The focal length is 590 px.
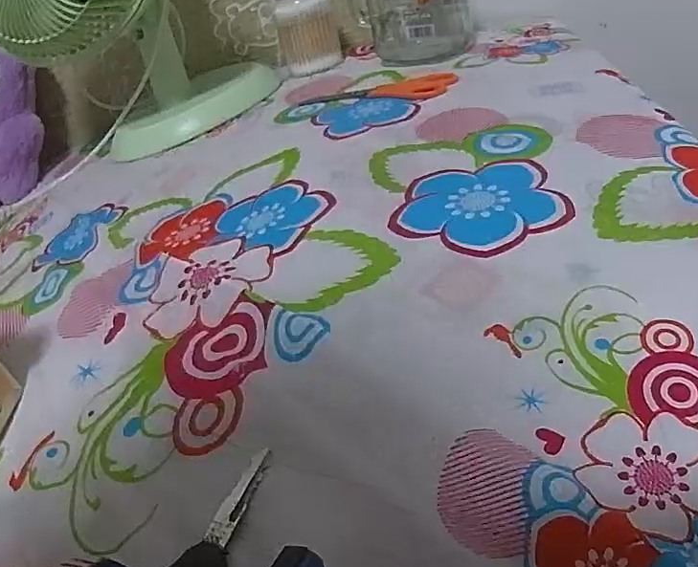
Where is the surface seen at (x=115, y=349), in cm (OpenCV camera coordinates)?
(-10.9, 2.5, 25.6)

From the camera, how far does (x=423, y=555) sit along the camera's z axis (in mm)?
135

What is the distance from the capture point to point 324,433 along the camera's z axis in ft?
0.581

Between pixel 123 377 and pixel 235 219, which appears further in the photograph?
pixel 235 219

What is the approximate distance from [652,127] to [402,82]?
205mm

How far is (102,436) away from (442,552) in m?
0.144

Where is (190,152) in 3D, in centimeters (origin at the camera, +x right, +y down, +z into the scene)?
(-13.0, -10.7, 45.5)

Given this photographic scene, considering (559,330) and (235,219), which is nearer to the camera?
(559,330)

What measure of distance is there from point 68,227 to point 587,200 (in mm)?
371

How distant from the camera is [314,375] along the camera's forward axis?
0.200 meters

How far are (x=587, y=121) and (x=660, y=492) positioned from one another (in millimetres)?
245

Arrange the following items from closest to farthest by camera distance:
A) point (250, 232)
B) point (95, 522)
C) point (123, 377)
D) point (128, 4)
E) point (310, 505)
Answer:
point (310, 505) → point (95, 522) → point (123, 377) → point (250, 232) → point (128, 4)

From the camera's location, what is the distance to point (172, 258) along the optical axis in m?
0.301

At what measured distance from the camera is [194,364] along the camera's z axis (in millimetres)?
227

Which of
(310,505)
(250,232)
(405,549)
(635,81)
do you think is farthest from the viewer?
(635,81)

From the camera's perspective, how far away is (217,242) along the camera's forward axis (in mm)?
306

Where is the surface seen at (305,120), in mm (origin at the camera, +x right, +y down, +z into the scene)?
(-36, -120, 426)

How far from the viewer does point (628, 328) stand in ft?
0.572

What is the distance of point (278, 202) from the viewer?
0.321 metres

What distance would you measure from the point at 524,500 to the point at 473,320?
0.076 meters

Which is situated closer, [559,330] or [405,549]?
[405,549]

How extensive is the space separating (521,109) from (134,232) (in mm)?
249

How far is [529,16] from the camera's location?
0.571m
